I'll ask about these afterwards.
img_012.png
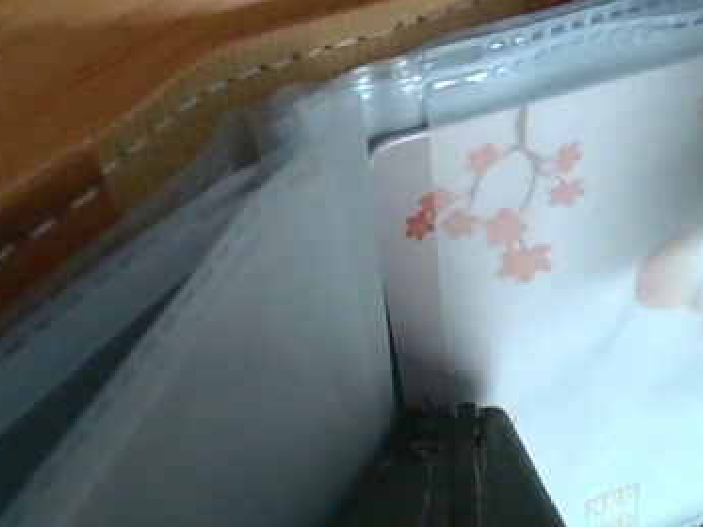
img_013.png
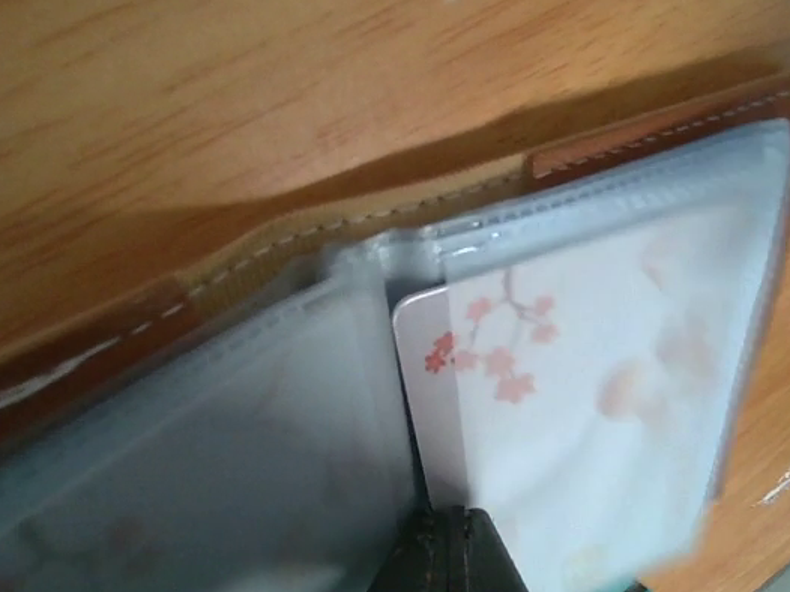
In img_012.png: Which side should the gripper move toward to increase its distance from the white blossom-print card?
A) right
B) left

B

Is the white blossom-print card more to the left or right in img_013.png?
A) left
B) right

B

